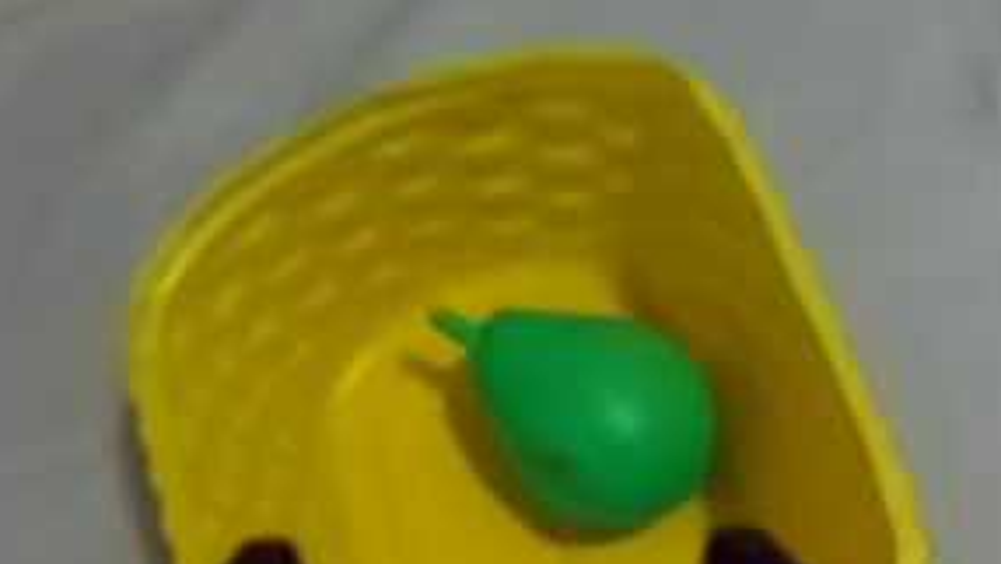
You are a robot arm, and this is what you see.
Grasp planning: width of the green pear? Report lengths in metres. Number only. 0.076
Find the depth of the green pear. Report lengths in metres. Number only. 0.428
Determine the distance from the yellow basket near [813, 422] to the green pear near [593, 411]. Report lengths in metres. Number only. 0.082
